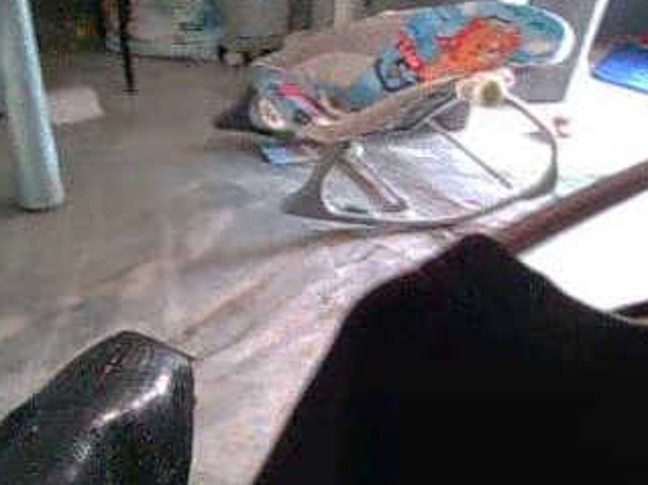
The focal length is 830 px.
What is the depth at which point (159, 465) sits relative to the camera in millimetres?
90

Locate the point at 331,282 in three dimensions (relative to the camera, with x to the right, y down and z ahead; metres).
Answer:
(0.014, 0.066, 1.356)

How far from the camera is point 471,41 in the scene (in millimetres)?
1688

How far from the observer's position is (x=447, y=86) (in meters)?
1.467

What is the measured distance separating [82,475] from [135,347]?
0.087 ft

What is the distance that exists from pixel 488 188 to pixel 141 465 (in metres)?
1.655

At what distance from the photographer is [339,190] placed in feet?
5.125

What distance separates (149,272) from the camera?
132.9 centimetres

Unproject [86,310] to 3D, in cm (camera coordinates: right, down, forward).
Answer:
(-33.8, 10.0, 122.7)

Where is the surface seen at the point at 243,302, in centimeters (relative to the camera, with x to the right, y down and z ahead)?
(-12.0, 9.3, 128.7)

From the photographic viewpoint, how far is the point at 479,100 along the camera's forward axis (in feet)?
4.817

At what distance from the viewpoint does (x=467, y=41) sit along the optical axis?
1692 millimetres

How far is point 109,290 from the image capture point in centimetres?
127.6

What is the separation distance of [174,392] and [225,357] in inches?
42.98

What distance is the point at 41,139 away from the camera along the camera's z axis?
1392 millimetres
